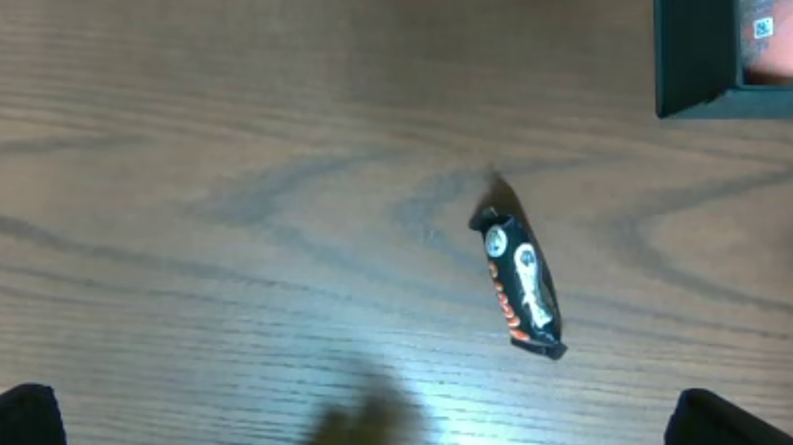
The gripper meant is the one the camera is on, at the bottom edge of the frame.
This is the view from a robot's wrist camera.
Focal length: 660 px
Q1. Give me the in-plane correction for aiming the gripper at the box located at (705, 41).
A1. Right by 15.4 cm and up by 0.5 cm.

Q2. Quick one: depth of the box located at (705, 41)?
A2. 28.7 cm.

